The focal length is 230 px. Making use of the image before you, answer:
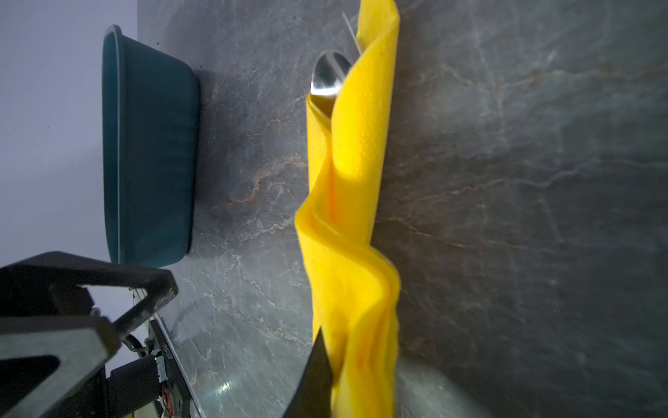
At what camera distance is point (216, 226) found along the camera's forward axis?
23.4 centimetres

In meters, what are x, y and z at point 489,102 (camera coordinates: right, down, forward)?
(0.051, -0.031, 0.079)

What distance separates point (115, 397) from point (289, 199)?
1.310 ft

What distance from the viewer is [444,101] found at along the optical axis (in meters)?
0.09

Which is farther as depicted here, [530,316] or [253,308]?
[253,308]

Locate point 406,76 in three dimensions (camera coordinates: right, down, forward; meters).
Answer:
(0.029, -0.049, 0.098)

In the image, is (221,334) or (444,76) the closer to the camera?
(444,76)

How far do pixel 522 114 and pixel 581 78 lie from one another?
0.57 inches

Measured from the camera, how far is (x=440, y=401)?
0.09 metres

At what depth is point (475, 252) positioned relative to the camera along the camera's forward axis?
0.274ft

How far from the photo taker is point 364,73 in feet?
0.26

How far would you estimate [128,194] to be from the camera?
21.8 centimetres

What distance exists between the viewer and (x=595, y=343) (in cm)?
6.5

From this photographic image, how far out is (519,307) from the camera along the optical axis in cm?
7.6

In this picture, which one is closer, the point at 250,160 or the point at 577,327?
the point at 577,327

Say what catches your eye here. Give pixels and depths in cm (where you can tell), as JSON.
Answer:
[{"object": "napkin", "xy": [347, 217]}, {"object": "spoon", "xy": [327, 77]}, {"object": "dark teal tray", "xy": [151, 145], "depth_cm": 22.1}]

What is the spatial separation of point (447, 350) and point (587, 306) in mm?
46

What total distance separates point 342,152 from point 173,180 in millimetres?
240
